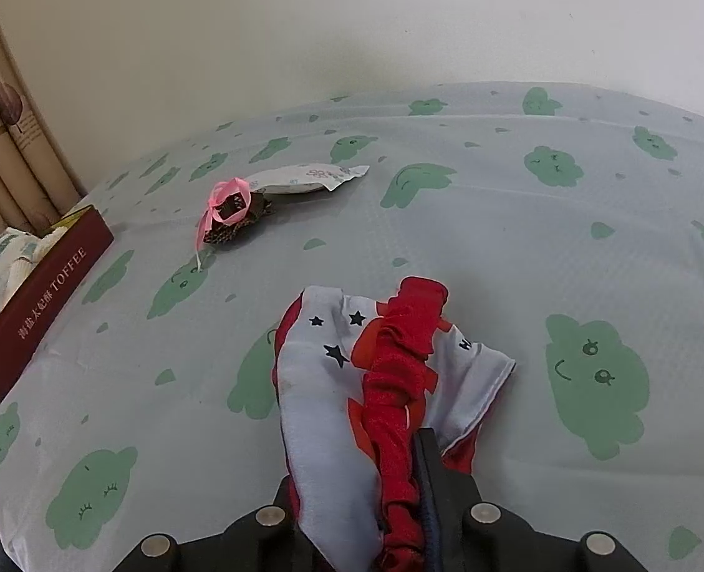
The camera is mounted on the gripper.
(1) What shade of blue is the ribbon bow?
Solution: It's pink, not blue.
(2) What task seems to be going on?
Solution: The gripper seems to be picking up or moving a piece of fabric.
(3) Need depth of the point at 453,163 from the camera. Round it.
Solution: approximately 0.27 meters
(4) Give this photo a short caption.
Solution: Gripper with red and white cloth
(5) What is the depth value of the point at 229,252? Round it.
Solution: approximately 0.26 meters
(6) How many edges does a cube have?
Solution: Twelve edges
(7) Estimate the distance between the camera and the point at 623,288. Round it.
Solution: approximately 0.15 meters
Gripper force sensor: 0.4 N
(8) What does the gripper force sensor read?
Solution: The gripper force sensor reads 0.4 N.
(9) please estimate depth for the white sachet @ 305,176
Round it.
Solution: approximately 0.25 meters
